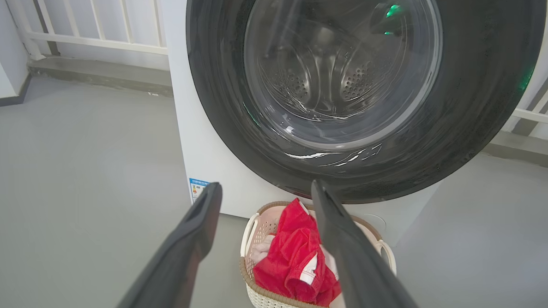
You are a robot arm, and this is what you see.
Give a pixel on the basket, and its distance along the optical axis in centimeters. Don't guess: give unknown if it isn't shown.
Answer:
[283, 306], 38.2 centimeters
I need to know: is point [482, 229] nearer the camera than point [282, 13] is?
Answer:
No.
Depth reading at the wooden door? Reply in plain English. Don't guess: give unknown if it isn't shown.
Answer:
unknown
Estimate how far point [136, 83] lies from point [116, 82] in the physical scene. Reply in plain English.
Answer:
14.5 centimeters or so.
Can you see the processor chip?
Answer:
No.
